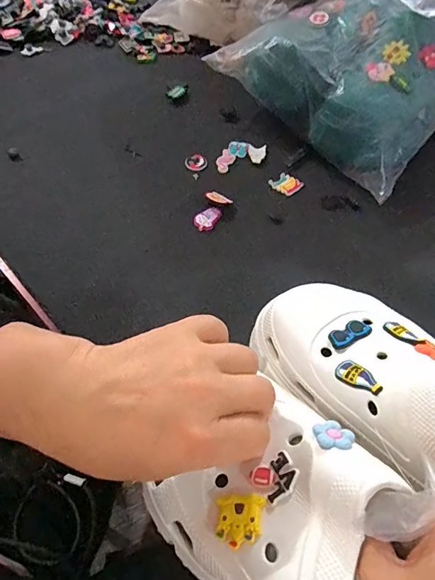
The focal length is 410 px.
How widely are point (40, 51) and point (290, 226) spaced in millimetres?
494

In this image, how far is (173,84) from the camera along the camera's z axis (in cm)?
56.2

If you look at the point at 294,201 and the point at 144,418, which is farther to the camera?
the point at 294,201

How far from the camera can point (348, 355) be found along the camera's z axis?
0.266 metres

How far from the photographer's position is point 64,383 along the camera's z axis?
198 mm

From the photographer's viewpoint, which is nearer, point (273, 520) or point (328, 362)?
point (273, 520)

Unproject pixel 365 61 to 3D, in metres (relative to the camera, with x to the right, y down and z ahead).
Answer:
(0.158, -0.243, 0.435)

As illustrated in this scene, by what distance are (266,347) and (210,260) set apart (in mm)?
144

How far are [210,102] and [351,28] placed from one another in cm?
18.9

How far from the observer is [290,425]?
9.90 inches

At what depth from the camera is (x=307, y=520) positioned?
212 millimetres

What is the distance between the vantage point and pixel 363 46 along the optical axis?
1.445ft

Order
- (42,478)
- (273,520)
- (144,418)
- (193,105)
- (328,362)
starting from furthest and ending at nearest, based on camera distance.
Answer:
1. (193,105)
2. (42,478)
3. (328,362)
4. (273,520)
5. (144,418)

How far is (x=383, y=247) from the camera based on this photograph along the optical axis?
43.4 centimetres

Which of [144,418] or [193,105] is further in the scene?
[193,105]

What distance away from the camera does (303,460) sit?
229 millimetres

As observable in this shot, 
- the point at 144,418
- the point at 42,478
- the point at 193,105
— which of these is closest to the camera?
the point at 144,418

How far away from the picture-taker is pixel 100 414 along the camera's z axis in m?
0.192

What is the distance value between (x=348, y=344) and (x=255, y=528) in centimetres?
12.6

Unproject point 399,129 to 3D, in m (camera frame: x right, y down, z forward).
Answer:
(0.189, -0.166, 0.425)

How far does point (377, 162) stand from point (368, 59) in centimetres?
11.2

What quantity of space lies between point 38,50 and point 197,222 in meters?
0.433

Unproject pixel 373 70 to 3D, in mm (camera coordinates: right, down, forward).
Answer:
(165, -231, 433)
